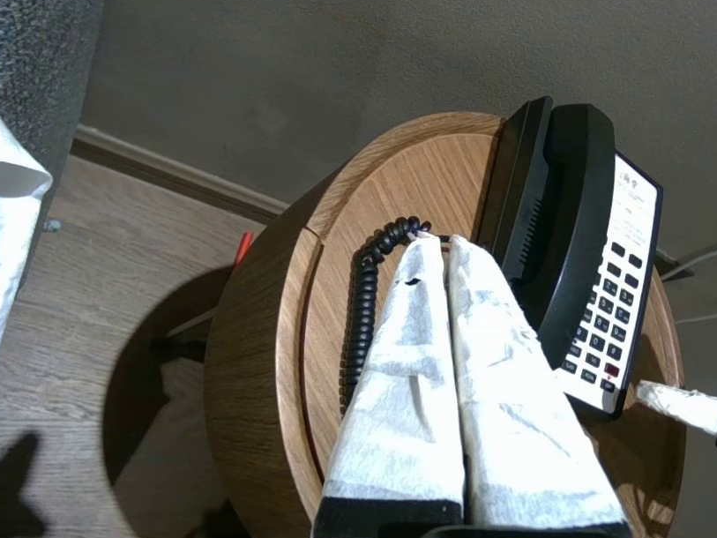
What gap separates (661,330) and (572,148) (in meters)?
0.24

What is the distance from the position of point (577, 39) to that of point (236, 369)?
0.40 metres

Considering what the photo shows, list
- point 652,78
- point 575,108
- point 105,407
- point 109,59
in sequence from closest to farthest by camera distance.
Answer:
point 575,108, point 652,78, point 109,59, point 105,407

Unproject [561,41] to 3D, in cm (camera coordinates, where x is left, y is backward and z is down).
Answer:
(-18.3, -50.0, -20.3)

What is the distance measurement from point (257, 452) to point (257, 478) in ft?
0.07

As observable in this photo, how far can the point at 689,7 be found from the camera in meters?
0.44

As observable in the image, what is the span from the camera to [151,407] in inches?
34.40

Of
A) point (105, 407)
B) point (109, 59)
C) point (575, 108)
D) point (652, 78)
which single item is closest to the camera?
point (575, 108)

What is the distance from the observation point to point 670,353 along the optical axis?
20.67 inches

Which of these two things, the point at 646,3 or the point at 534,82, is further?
the point at 534,82

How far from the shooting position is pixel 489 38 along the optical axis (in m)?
0.51

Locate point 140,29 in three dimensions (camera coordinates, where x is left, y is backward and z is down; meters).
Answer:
(0.217, -0.591, -0.241)

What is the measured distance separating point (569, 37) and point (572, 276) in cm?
24.9

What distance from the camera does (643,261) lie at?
1.479 ft

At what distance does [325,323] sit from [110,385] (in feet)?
2.03

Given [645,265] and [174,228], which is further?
[174,228]

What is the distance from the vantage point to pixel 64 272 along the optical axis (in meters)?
0.84

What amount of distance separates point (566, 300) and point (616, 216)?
0.13 meters

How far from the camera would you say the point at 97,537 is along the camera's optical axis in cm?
82.4

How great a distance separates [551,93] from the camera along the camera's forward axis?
0.56 meters

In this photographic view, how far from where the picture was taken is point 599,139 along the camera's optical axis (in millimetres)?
397

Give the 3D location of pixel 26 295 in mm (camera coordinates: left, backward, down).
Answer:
(457, -815, 36)

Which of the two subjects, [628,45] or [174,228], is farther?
[174,228]
